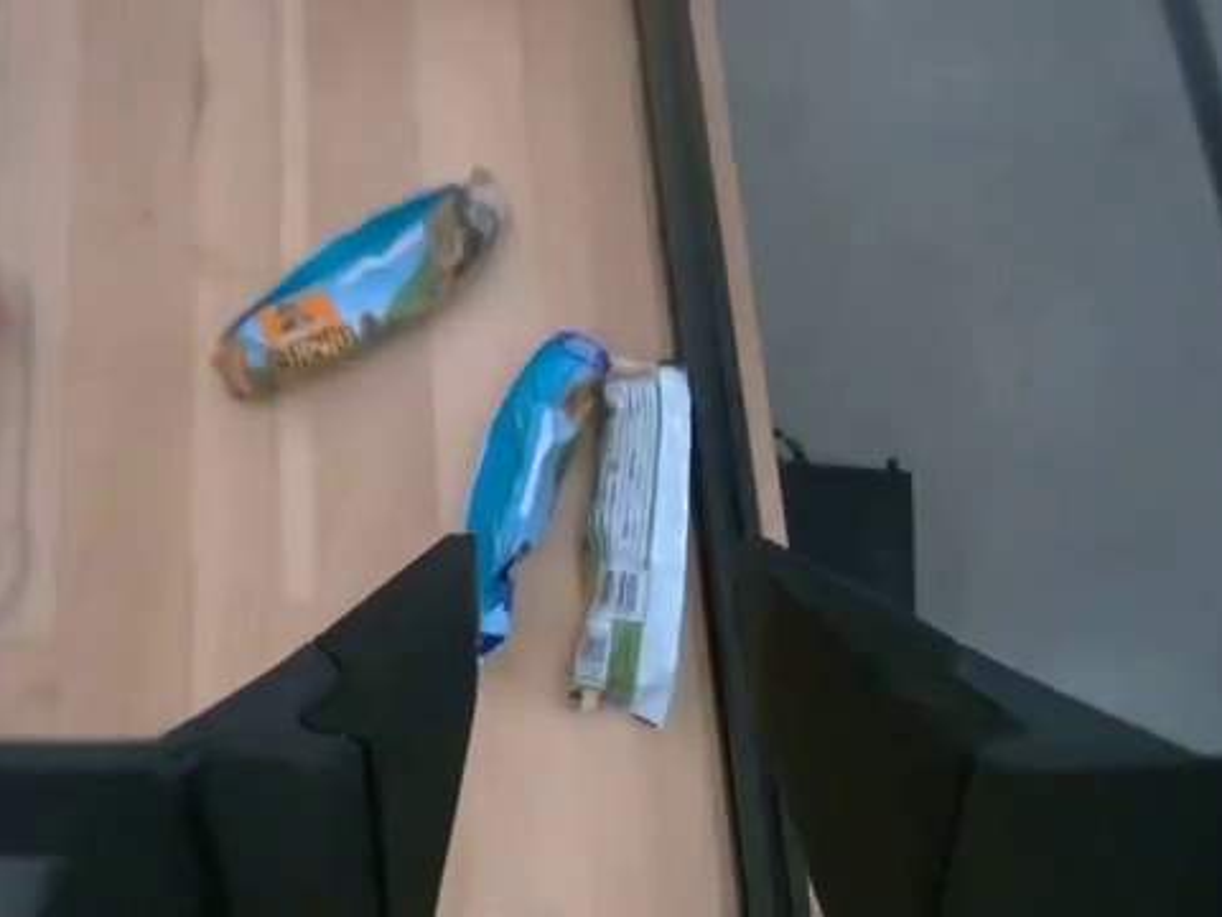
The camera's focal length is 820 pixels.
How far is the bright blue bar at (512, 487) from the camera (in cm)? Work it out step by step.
Real size ≈ 3.0 cm
Endpoints: (476, 473), (552, 502)
Size in the image = sqrt((552 - 476)^2 + (502 - 473)^2) = 81 px
Depth = focal length * real size / size in the image = 820 * 3.0 / 81 = 30.4 cm
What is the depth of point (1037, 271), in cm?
141.3
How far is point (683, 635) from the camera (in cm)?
32.1
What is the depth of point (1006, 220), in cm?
142.7
